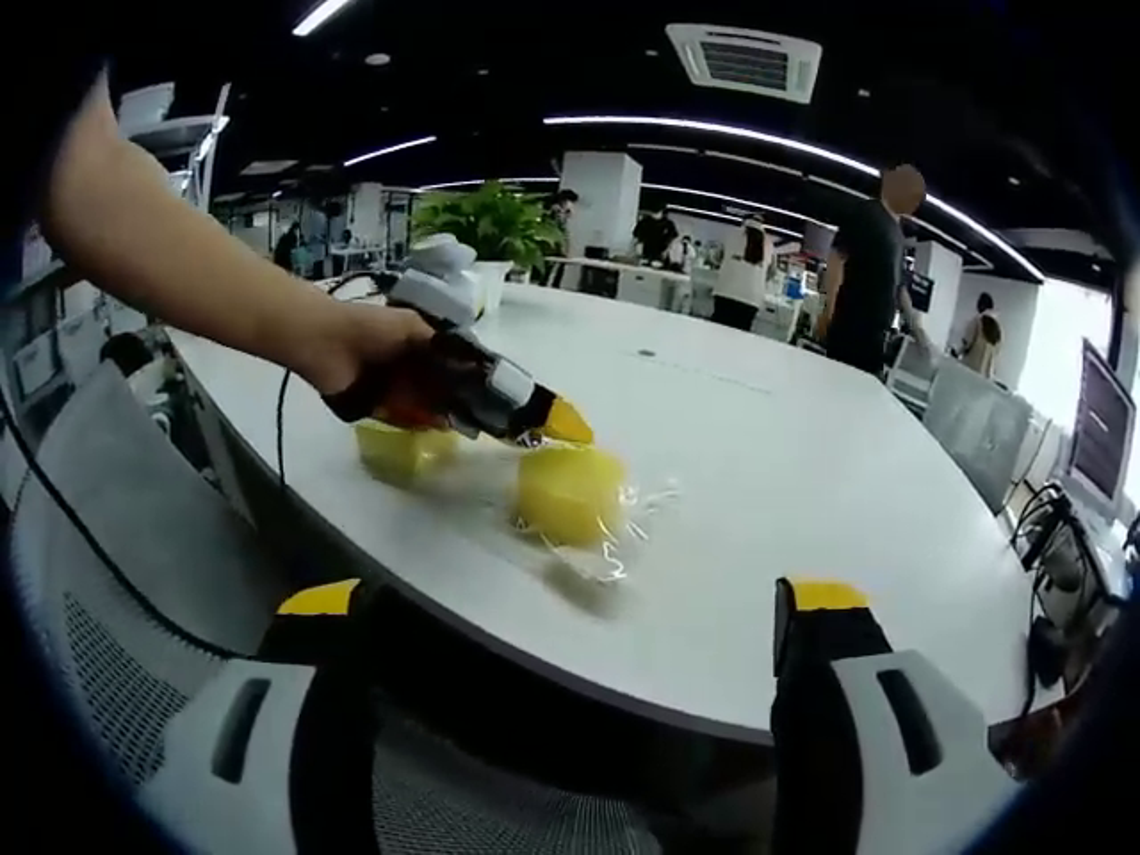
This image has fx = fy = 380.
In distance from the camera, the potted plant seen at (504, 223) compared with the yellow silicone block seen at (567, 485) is farther.
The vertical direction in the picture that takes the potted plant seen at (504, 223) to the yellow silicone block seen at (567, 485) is down.
